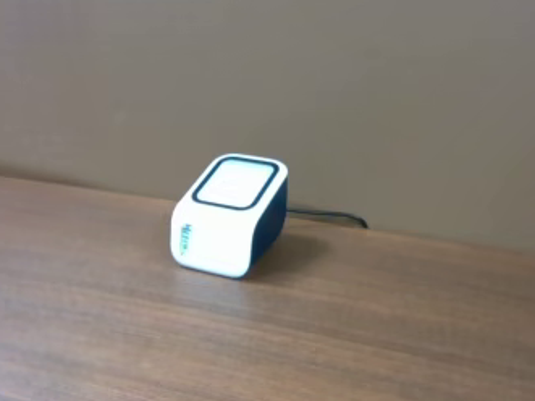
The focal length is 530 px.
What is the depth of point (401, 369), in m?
0.399
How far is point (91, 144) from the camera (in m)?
0.692
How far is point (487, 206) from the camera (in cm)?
58.5
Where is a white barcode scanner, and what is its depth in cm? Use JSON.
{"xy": [230, 211], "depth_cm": 50.3}
